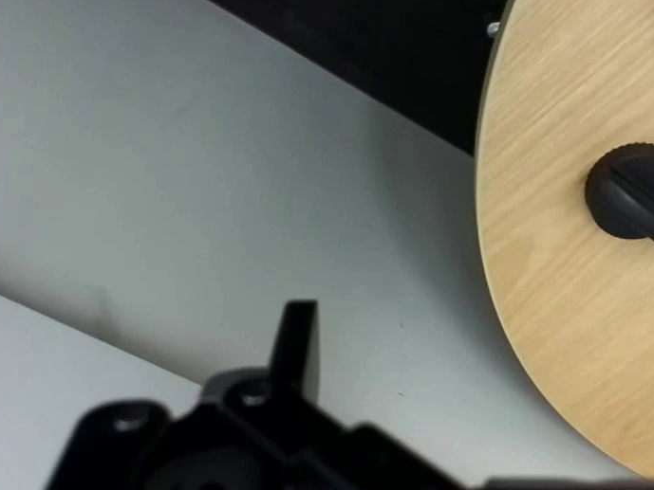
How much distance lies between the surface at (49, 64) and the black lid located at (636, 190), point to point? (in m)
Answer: 0.54 m.
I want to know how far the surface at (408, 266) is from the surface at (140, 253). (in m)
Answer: 0.31 m.
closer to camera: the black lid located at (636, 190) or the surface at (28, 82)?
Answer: The black lid located at (636, 190).
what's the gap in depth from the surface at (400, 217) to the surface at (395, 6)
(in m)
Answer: 0.25 m.
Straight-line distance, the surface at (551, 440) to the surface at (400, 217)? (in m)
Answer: 0.32 m.
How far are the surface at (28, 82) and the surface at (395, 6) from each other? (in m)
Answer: 0.62 m.
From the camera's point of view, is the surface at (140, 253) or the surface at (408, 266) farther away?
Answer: The surface at (408, 266).
